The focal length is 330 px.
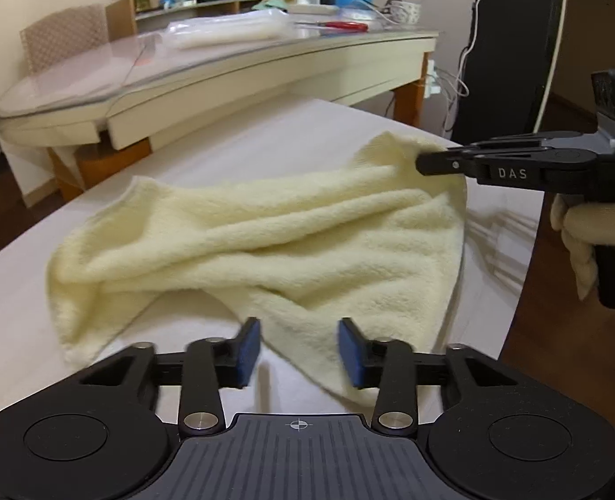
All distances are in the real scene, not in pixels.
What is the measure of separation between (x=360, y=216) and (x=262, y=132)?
21.1 cm

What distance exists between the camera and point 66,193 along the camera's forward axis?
2.670 ft

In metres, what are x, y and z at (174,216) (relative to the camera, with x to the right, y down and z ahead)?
(-0.091, -0.023, 0.213)

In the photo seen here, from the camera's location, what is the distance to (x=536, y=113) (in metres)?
0.815

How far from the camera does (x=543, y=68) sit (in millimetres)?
698

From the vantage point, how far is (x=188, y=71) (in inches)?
12.47

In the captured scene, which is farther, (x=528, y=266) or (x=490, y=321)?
(x=528, y=266)

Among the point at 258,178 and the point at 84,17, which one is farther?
the point at 84,17

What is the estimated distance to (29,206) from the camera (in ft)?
4.386

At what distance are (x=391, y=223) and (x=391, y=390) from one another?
0.581ft

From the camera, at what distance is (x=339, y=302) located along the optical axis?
186 mm

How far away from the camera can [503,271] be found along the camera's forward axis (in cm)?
22.2

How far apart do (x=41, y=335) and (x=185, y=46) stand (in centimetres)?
42.3

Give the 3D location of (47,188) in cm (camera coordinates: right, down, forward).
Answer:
(-143.3, -33.6, 139.0)

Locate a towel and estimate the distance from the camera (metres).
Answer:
[262, 236], 0.212 metres

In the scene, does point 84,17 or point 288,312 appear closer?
point 288,312

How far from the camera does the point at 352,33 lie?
1.676 feet

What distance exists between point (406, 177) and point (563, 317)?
119.1 cm

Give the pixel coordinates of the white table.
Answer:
(10, 320)
